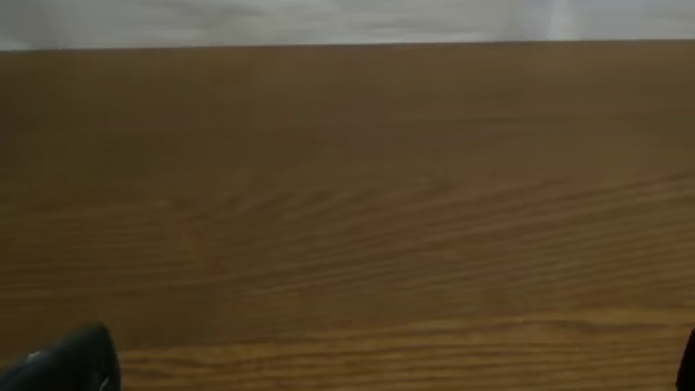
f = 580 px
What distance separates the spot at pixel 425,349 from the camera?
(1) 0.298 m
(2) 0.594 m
1

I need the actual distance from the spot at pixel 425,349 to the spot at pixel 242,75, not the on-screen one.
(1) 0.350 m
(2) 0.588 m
1

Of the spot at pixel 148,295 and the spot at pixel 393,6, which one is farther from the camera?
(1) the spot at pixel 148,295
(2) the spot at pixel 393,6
2

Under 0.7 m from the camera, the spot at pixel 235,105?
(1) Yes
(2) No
1

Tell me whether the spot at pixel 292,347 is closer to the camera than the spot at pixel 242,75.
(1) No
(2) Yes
2

